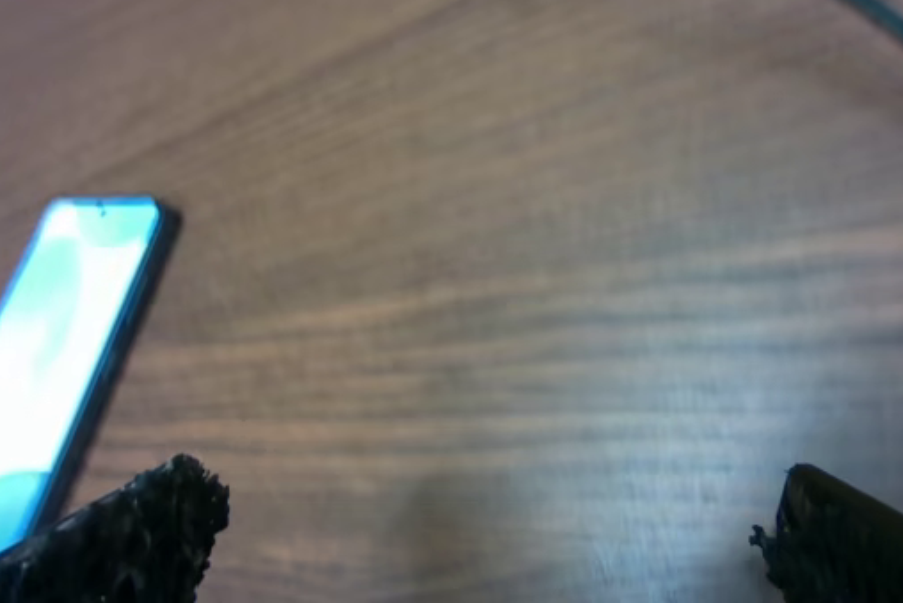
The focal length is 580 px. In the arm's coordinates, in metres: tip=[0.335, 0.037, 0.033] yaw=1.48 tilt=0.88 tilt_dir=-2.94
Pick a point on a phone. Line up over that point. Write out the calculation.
Phone: at (27, 404)
Where the gripper would land: (566, 502)
Gap right in the image ≈ -0.195 m
Gap up in the image ≈ 0.032 m
Image right, in the arm's axes = (cos(yaw), sin(yaw)) = (cos(1.48), sin(1.48)) = (0.091, 0.996)
Image up, in the arm's axes = (-sin(yaw), cos(yaw)) = (-0.996, 0.091)
Move = gap right × image right + gap up × image up = -0.195 × (0.091, 0.996) + 0.032 × (-0.996, 0.091) = (-0.050, -0.191) m
Goal = tip + move = (0.335, 0.037) + (-0.050, -0.191) = (0.285, -0.154) m
Distance to move = √((-0.050)² + (-0.191)²) = 0.197 m
Lined up to begin with (within 0.02 m)? 0.197 ≥ 0.02, so no
